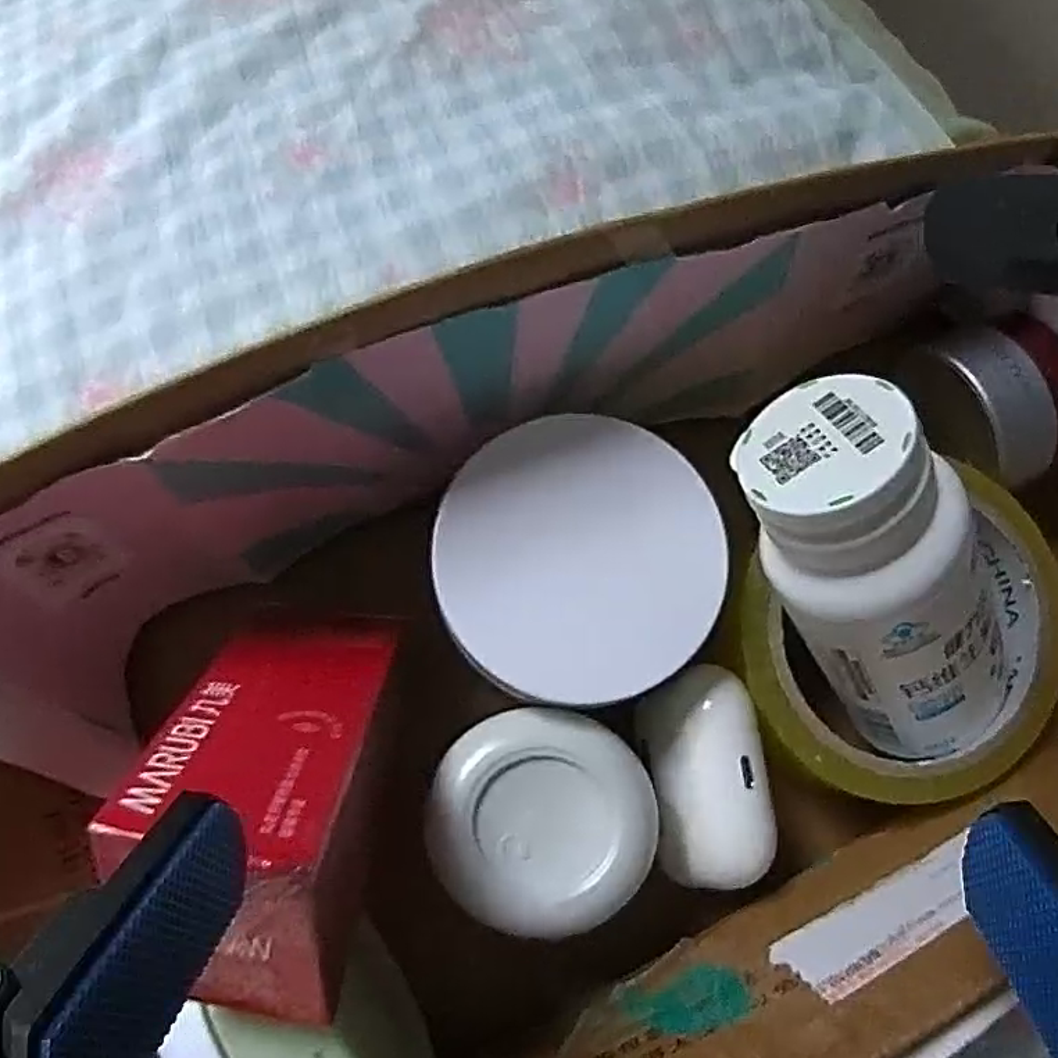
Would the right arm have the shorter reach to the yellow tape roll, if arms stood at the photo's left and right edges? yes
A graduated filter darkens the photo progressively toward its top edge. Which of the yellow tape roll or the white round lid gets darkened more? the white round lid
